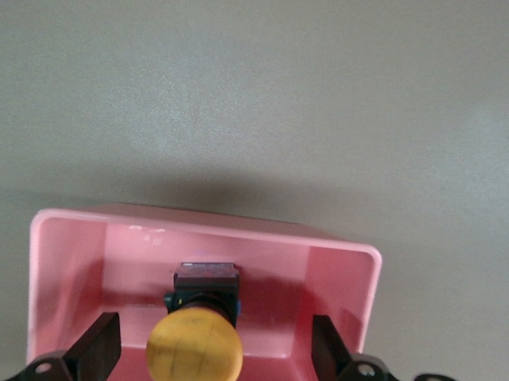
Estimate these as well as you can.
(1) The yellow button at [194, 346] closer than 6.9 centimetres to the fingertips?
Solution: yes
